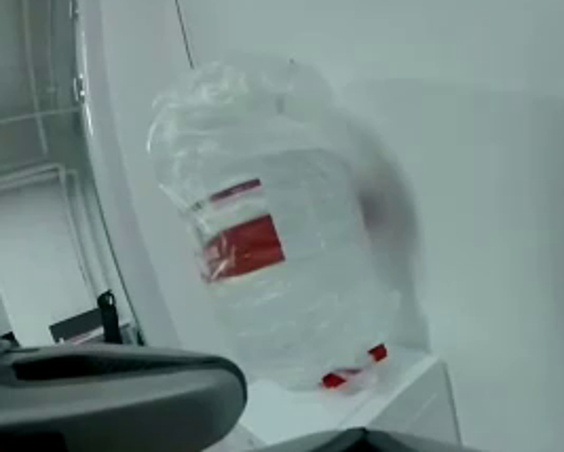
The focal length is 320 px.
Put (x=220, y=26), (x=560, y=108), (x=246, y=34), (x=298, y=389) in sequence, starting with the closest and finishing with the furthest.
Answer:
(x=560, y=108) < (x=298, y=389) < (x=246, y=34) < (x=220, y=26)

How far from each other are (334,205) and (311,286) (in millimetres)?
101

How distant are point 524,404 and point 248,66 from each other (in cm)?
55.0

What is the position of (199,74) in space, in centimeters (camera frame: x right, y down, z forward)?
(-9.8, -17.1, 36.9)

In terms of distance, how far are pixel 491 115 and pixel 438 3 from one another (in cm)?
15.5

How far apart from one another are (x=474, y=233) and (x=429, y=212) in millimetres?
69

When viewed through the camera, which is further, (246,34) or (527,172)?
(246,34)

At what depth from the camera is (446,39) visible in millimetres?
323

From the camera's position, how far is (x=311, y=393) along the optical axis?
39.8 cm

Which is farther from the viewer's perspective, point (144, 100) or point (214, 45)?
point (144, 100)

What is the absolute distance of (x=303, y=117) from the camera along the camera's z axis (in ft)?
1.179

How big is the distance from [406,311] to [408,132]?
27.3 centimetres

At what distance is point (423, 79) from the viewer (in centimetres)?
36.2

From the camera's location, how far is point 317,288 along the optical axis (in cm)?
36.7

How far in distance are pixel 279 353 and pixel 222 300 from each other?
100mm

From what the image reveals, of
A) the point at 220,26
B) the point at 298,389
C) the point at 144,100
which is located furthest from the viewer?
the point at 144,100

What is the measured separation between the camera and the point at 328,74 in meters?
0.497

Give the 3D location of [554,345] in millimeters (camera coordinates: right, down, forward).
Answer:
(313, 134, 264)

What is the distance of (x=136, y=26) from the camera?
979mm

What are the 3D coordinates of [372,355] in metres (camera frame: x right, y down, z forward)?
(0.113, 0.169, 0.381)

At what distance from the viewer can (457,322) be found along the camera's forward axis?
38.4cm

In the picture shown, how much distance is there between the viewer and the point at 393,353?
437 millimetres
